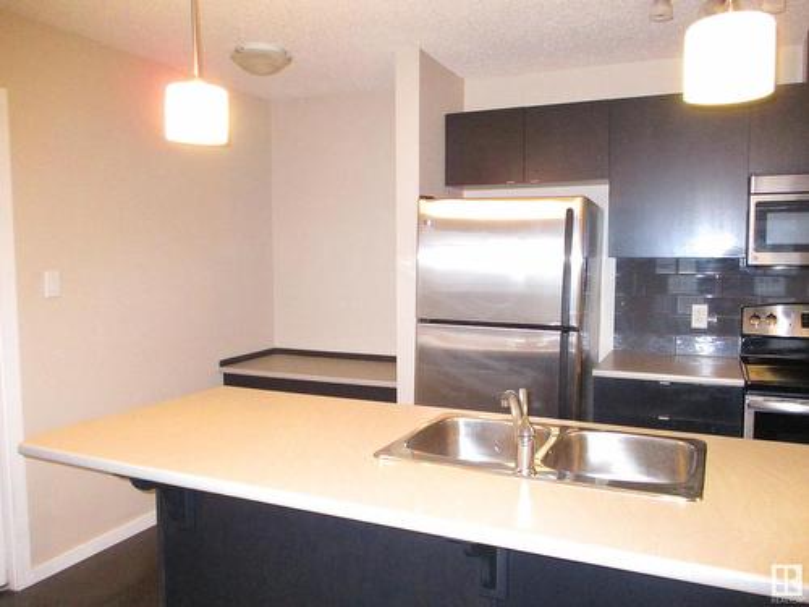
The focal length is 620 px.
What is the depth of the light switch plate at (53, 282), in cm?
276.3
